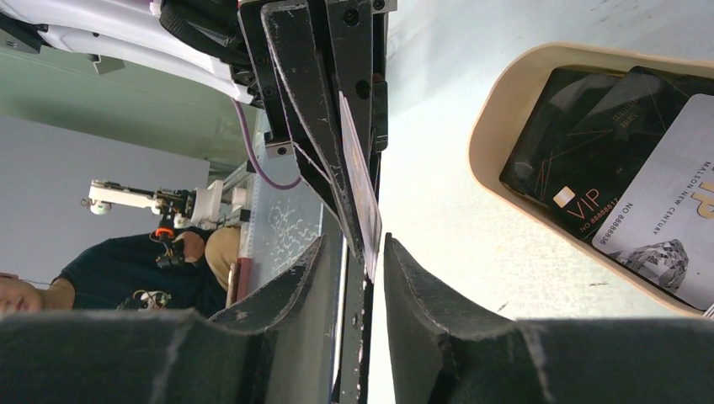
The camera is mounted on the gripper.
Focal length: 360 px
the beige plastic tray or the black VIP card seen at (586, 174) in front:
The black VIP card.
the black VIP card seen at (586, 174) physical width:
43 mm.
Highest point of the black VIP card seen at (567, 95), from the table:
31 mm.
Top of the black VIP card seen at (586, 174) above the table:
34 mm.
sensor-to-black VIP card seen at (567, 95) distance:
231 mm.
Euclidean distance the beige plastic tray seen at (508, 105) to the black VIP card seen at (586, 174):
80 mm.
